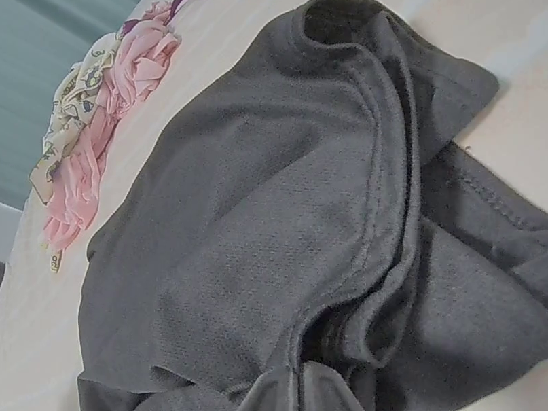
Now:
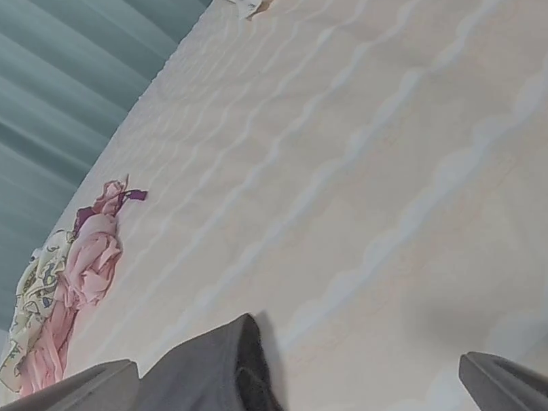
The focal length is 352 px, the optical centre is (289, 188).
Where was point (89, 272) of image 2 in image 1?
[143, 59]
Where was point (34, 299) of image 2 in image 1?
[74, 102]
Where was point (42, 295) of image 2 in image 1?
[83, 98]
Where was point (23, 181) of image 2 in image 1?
[46, 49]
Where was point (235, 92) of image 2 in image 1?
out of view
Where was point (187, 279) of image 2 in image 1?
[283, 5]
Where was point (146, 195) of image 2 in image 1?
out of view
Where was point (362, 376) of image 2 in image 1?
out of view
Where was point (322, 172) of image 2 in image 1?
out of view
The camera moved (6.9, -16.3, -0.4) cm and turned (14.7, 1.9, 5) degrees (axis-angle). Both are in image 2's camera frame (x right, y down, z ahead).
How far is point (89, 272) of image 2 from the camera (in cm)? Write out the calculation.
Match in image 1: (143, 59)
Lens distortion: too large to triangulate
Depth ≈ 46.4 cm
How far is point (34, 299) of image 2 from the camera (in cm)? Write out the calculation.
Match in image 1: (74, 102)
Lens distortion: too large to triangulate
Depth ≈ 50.1 cm
